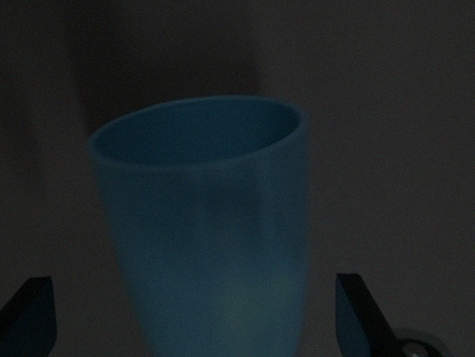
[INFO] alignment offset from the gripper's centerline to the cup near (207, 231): right: 0.5 cm, up: 2.7 cm
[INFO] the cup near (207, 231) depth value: 14.0 cm
